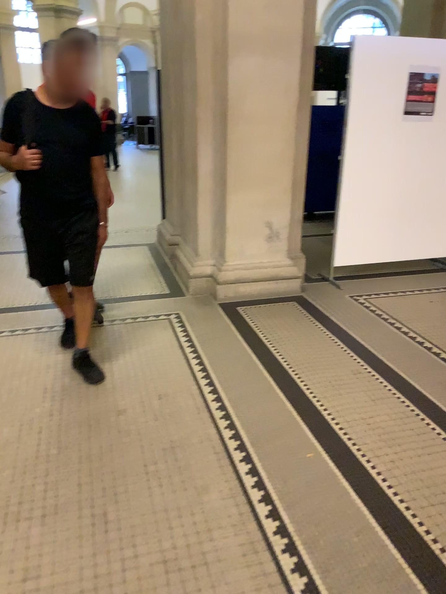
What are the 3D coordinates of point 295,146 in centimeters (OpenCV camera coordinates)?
(56, -111, 379)

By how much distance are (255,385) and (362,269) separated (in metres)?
2.32

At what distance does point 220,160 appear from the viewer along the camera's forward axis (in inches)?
148

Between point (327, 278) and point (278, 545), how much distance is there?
2.94 meters

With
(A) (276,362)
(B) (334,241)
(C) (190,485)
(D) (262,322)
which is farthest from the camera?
(B) (334,241)

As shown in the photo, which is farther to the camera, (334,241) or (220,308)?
(334,241)

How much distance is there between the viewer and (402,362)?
2.94 metres

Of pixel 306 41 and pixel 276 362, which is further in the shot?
pixel 306 41

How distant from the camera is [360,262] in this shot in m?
4.34

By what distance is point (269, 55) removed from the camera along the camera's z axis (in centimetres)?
346

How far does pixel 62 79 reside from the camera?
236 centimetres

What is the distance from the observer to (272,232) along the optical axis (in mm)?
3965

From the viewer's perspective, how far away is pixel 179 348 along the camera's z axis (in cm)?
310

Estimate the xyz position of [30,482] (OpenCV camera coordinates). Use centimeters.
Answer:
(-76, 77, 197)

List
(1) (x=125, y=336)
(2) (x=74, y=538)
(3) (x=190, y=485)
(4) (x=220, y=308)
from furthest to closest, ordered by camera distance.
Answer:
(4) (x=220, y=308) > (1) (x=125, y=336) > (3) (x=190, y=485) > (2) (x=74, y=538)

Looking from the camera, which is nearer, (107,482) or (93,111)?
(107,482)

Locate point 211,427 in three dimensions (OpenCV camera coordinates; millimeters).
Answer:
(-50, 646, 2334)

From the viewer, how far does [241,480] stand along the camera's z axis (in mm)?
1996

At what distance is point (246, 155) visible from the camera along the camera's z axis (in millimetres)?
3637

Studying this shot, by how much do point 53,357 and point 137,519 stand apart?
1.43 meters

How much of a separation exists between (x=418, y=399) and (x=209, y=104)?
2.45m

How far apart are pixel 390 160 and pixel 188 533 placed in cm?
345

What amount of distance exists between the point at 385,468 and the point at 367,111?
2895 mm
